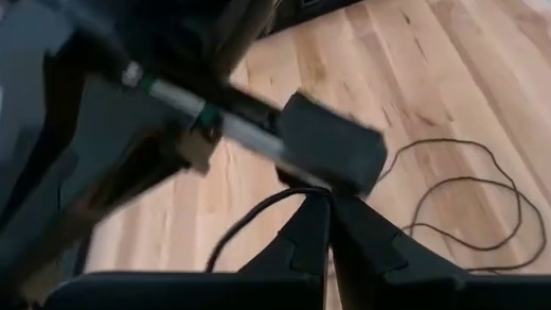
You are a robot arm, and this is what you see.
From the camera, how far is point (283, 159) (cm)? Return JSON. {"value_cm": 10.4}
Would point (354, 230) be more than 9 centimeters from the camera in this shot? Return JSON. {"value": false}
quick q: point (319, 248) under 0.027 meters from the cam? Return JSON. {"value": false}
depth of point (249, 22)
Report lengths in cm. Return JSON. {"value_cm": 12.5}
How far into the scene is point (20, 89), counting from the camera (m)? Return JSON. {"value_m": 0.103}
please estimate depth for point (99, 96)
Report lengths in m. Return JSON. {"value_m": 0.105}
